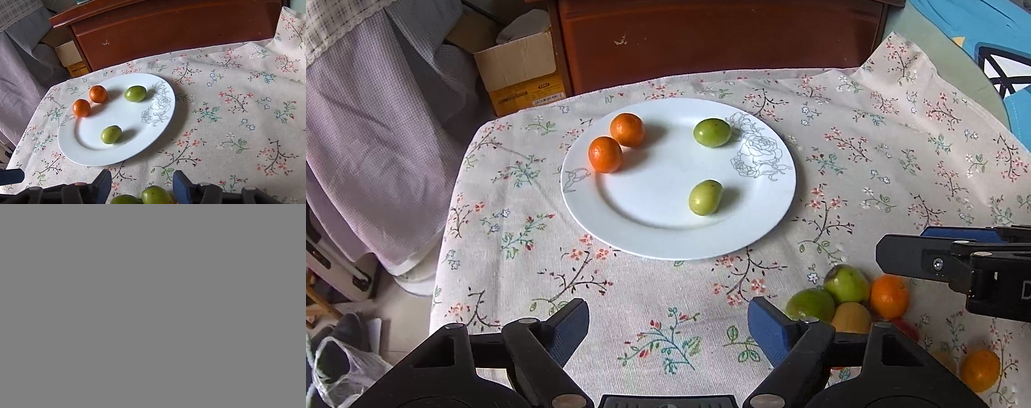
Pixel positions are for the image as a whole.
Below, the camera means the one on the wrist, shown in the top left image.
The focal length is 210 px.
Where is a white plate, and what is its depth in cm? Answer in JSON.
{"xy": [90, 153], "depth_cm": 30.0}
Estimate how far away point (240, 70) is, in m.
0.322
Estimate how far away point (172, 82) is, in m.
0.365
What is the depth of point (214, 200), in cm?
7.9
